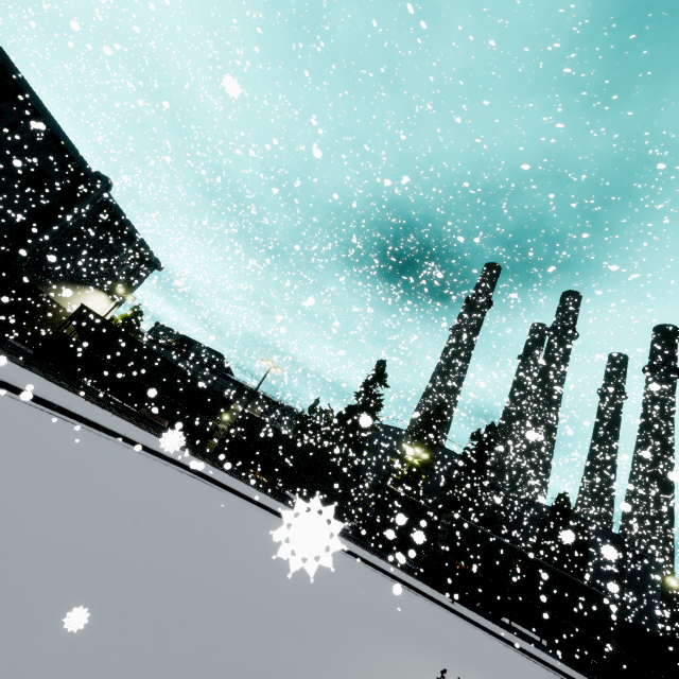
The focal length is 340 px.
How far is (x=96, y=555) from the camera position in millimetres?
3561

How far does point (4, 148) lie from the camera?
25.6 meters

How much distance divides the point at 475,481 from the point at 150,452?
3320 centimetres

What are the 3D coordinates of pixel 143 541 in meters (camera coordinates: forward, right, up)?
(4.61, -2.66, -2.75)

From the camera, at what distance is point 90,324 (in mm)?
22078

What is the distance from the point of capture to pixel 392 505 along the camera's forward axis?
94.3 ft

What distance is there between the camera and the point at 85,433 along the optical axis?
9688 mm

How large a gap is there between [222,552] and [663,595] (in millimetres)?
66693

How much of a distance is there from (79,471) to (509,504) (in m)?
50.9

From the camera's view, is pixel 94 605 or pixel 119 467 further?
pixel 119 467

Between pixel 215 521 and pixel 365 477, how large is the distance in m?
34.1

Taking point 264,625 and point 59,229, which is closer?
point 264,625

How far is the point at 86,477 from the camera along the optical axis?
5848 mm

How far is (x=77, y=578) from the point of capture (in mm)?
3000

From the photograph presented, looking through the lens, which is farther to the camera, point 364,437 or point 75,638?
point 364,437

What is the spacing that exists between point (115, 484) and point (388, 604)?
8684mm

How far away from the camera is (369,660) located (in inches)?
198

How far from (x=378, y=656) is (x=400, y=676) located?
0.43 meters

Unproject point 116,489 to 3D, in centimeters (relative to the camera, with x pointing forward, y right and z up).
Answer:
(618, -407, -273)

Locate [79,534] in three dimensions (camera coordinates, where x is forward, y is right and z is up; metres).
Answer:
(3.78, -2.90, -2.17)

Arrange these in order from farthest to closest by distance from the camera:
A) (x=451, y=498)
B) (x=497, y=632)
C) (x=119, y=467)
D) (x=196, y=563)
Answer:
1. (x=451, y=498)
2. (x=497, y=632)
3. (x=119, y=467)
4. (x=196, y=563)

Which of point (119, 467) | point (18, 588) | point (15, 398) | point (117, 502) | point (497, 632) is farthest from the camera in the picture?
point (497, 632)

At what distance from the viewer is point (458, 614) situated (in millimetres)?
16891
